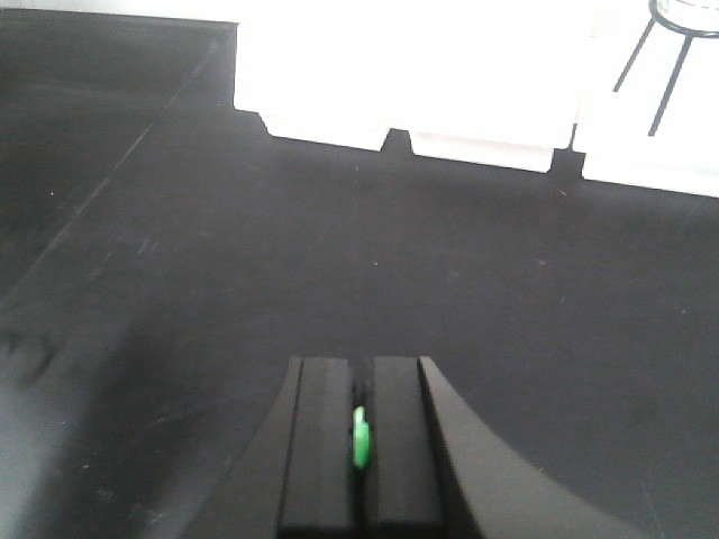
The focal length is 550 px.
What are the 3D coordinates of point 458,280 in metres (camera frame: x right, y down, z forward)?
(0.080, 0.023, 0.454)

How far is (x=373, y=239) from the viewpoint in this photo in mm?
493

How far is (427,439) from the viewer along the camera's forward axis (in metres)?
0.092

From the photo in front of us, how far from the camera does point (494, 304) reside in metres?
0.436

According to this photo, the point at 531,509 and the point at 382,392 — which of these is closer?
the point at 531,509

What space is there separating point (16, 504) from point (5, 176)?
1.248 feet

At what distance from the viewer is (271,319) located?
0.455 m

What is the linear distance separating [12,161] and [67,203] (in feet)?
0.404

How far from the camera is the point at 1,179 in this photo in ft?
2.035

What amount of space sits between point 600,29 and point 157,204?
17.03 inches

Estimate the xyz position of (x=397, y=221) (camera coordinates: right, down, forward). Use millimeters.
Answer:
(33, -27, 502)

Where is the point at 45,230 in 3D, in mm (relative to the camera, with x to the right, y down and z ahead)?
(-314, -21, 558)

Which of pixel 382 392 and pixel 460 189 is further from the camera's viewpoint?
pixel 460 189

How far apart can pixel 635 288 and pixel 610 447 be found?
0.424 feet

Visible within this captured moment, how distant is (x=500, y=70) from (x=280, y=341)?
0.978ft

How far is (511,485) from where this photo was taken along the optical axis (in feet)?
0.237

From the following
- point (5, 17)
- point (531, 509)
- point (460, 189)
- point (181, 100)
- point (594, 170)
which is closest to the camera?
point (531, 509)

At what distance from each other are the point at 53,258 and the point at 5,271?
0.047 metres

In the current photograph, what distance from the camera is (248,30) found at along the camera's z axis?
21.18 inches

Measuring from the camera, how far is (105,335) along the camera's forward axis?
0.469 metres

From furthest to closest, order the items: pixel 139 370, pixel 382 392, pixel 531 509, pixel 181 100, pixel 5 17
pixel 5 17 → pixel 181 100 → pixel 139 370 → pixel 382 392 → pixel 531 509

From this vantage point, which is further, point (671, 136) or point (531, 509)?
point (671, 136)

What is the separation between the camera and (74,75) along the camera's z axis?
28.88 inches
